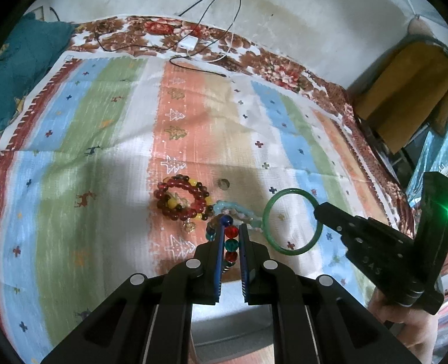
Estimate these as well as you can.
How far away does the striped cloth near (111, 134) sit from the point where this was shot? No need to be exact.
27 cm
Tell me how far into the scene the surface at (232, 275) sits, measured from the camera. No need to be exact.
23 cm
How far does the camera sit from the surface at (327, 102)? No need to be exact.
85 cm
